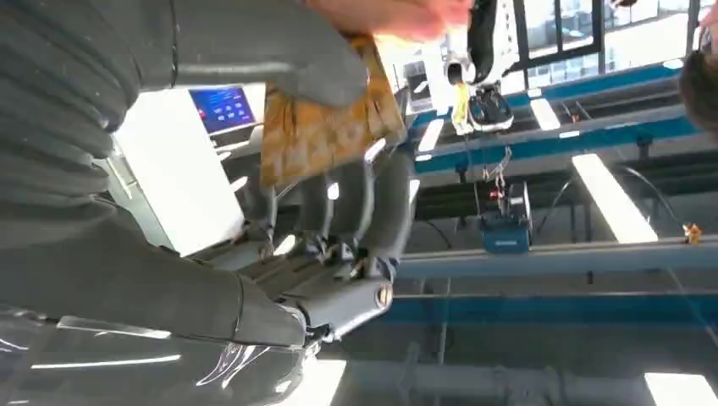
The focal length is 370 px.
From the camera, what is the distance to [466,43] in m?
1.654

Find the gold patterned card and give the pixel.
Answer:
(326, 127)
